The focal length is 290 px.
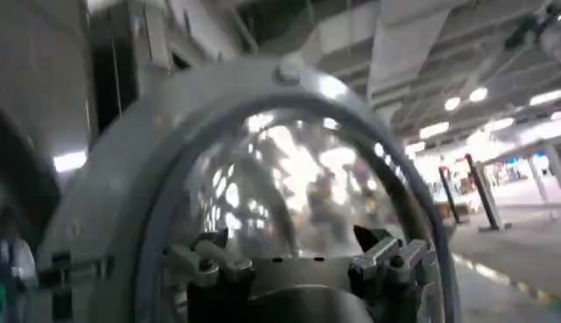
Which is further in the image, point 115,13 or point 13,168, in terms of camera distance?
point 115,13

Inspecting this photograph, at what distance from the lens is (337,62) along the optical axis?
21.486ft

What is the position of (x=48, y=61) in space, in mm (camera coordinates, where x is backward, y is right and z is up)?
(-296, -240, 106)

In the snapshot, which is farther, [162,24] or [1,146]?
[162,24]

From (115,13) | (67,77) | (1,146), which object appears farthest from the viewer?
(115,13)

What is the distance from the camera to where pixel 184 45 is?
589 mm

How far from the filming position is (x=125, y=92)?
1.353 feet

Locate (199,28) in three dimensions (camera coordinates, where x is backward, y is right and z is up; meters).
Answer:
(-3.201, -0.910, 1.518)

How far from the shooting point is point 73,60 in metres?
0.33

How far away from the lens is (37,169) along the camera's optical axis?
0.825ft

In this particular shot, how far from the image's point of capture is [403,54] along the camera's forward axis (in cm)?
555.8

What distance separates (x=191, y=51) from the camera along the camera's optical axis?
620 mm

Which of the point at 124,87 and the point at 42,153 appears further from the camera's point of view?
the point at 124,87

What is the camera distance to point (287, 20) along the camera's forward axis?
5280 millimetres

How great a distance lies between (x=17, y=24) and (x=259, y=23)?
18.896 feet

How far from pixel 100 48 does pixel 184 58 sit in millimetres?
180

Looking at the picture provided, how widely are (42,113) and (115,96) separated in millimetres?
141

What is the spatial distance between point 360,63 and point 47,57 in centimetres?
682.4

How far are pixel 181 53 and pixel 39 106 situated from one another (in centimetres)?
32.8

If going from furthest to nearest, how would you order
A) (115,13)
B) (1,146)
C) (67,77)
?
(115,13) → (67,77) → (1,146)

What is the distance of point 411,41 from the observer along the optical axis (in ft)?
16.53

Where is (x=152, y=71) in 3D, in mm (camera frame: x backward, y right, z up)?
(-445, -198, 145)

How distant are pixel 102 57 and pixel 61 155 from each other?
195 millimetres
